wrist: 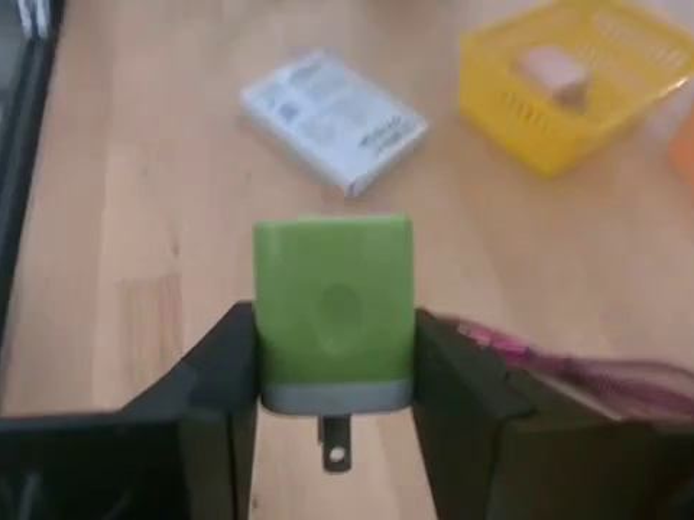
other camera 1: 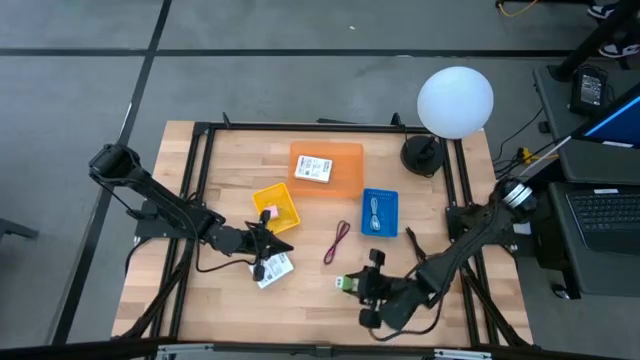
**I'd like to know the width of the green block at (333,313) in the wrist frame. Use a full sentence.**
The width of the green block at (333,313) in the wrist frame is 2.9 centimeters.

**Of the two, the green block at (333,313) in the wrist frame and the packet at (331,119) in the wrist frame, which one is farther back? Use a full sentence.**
Between the green block at (333,313) in the wrist frame and the packet at (331,119) in the wrist frame, the one lying at greater depth is the packet.

